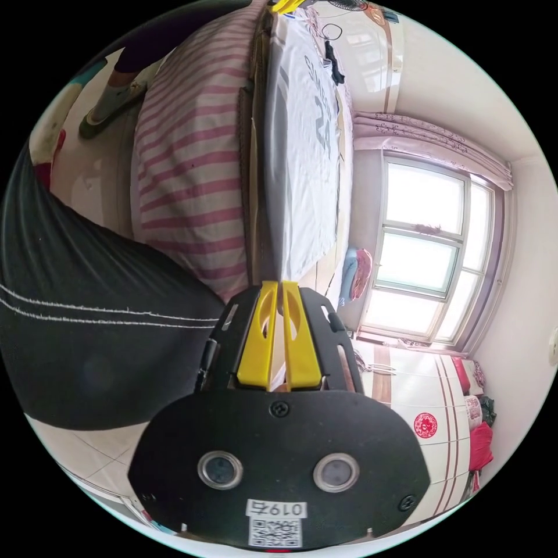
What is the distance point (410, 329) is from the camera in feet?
9.169

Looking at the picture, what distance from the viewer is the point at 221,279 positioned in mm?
222

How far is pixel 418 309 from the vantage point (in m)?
2.598

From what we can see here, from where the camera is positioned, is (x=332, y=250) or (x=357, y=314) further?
(x=357, y=314)

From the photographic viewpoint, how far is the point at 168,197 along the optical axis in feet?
0.665

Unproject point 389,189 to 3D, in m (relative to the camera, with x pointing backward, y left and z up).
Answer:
(-2.058, -1.844, 1.522)

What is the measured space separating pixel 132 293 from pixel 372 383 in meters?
2.677

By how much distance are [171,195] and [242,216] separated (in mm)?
124

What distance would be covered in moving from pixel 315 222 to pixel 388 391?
252.2cm

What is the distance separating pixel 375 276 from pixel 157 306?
3077 millimetres

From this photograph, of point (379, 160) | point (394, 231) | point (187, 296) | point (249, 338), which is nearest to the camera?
point (249, 338)

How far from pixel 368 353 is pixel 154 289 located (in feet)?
10.094

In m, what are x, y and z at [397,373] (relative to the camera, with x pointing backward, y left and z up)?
(-1.899, -1.866, -1.400)

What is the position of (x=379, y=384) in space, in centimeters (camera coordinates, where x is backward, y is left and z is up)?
(-180.3, -145.2, -144.5)

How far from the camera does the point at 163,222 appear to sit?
232 millimetres

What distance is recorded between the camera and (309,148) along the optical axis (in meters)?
0.307

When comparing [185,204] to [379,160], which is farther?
[379,160]

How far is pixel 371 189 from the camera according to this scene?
197.6 cm

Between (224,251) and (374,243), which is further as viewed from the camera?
(374,243)

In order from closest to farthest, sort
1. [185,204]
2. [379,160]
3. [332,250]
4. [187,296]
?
[187,296] < [185,204] < [332,250] < [379,160]

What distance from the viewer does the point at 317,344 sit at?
7.2 cm

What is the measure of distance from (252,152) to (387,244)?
300.7cm

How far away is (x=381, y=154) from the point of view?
5.477ft
